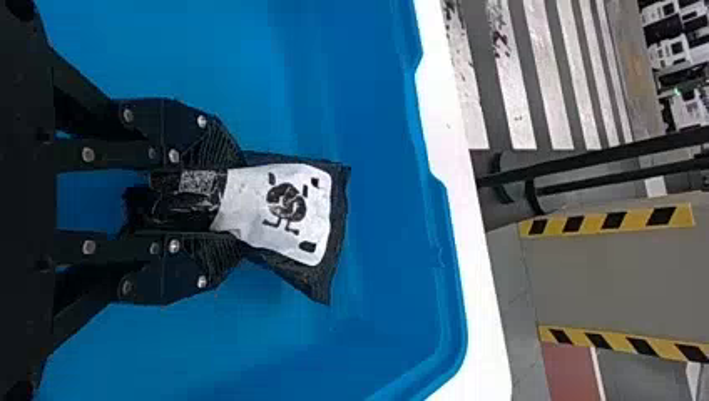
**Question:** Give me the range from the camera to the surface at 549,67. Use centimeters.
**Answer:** 307

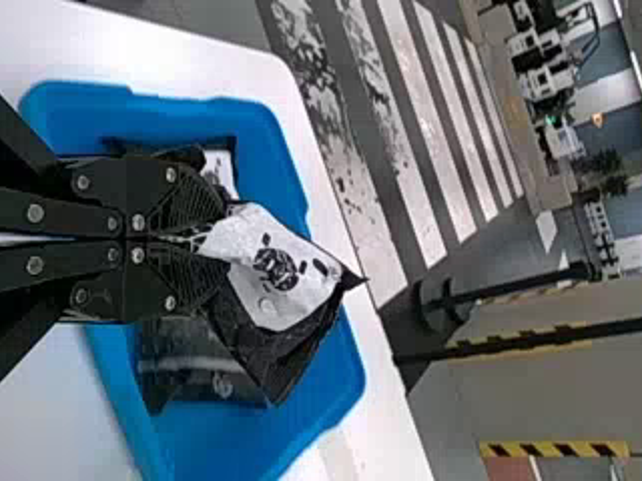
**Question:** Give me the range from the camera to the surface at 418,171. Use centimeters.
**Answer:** 300

